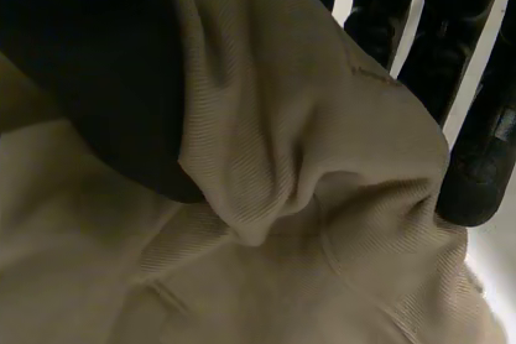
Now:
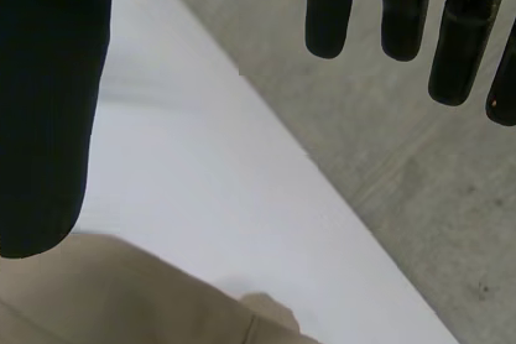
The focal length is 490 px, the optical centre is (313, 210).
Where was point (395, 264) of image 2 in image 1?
out of view
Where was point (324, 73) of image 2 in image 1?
out of view
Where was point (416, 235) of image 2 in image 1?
out of view
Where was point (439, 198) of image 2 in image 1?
out of view
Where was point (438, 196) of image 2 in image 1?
out of view
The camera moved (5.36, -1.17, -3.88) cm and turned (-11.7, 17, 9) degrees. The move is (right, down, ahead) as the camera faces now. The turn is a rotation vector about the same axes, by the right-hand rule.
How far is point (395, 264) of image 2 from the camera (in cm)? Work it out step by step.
Same point in image 1: out of view, so can't triangulate
Depth by eye ~ 71.3 cm
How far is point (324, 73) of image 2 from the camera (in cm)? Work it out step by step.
Same point in image 1: out of view, so can't triangulate
Depth by eye ~ 74.8 cm
